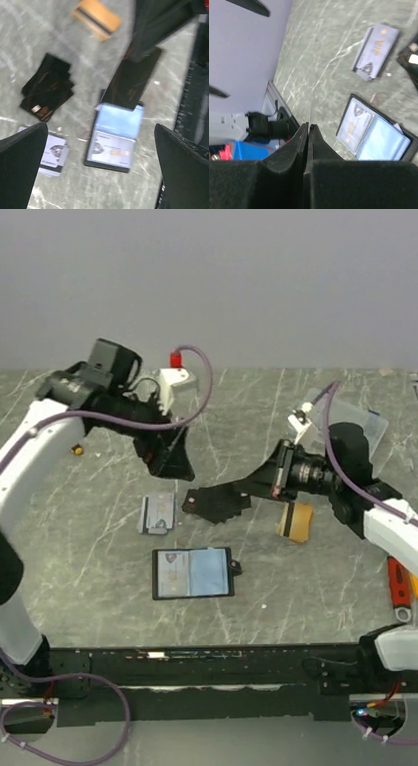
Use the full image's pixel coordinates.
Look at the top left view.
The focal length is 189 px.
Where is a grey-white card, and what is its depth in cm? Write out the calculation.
Position in the image: (50, 154)
Endpoints: (49, 165), (57, 137)
Apparent span = sqrt((57 - 49)**2 + (165 - 137)**2) = 29 px
True span ~ 5.4 cm
Distance from the camera = focal length * true span / apparent span = 189 * 5.4 / 29 = 35.2 cm
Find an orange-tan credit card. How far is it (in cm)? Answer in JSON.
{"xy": [96, 17], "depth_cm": 38.8}
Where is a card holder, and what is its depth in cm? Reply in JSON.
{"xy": [115, 137], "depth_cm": 39.3}
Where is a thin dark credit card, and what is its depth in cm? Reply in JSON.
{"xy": [130, 80], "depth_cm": 21.3}
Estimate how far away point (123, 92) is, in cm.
21.1
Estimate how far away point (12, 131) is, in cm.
33.6
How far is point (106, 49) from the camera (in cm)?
40.6
